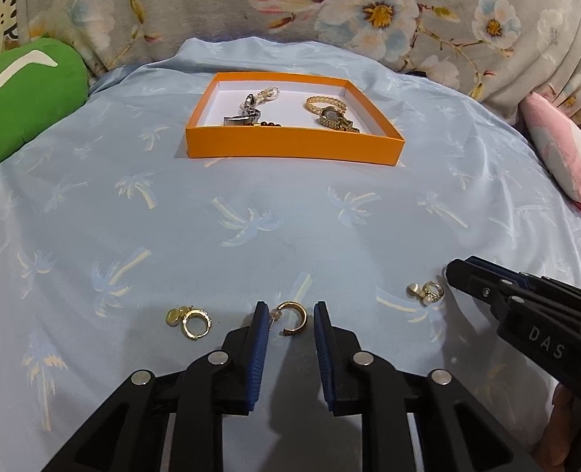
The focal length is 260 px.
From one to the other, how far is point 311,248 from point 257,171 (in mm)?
89

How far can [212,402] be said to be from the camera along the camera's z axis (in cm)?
5.5

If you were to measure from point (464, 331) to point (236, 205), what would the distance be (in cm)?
17.7

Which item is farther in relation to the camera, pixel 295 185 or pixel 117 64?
pixel 117 64

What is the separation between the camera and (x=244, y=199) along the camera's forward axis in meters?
0.186

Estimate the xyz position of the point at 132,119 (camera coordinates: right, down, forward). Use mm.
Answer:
(-200, -149, 262)

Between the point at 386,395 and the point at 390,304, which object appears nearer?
the point at 386,395

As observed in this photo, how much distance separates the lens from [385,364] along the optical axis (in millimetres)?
71

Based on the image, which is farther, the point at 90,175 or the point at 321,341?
the point at 90,175

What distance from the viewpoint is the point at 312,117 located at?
0.989 ft

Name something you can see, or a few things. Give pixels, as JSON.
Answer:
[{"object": "gold hoop earring", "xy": [293, 317]}]

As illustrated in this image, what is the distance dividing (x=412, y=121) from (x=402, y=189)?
187mm

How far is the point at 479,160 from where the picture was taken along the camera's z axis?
0.965 feet

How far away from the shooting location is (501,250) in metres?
0.184

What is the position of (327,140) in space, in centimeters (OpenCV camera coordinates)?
(3.4, -8.5, 22.1)

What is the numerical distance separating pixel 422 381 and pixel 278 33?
562 mm

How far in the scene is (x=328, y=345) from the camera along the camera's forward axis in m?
0.086

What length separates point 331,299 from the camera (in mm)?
139
